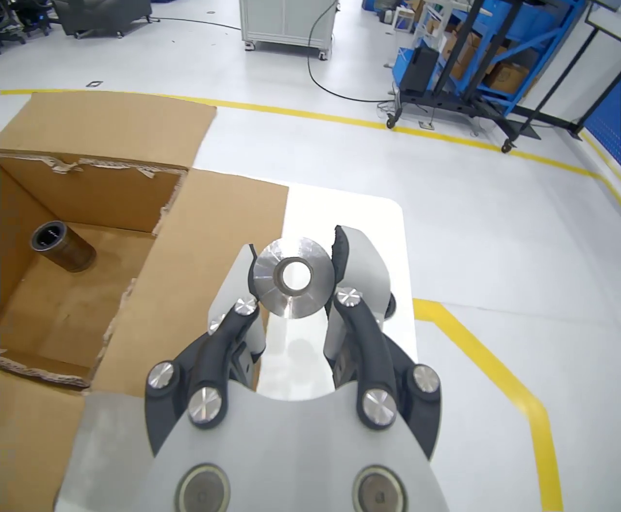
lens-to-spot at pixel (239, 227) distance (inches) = 9.1
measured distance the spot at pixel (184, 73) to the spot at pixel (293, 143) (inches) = 57.0
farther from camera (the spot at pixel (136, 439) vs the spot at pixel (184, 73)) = spot at pixel (184, 73)
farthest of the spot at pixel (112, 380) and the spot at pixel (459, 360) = spot at pixel (459, 360)
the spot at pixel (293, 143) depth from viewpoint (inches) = 61.8
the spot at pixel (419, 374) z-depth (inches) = 2.6
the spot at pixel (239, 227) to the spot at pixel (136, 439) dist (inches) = 11.4
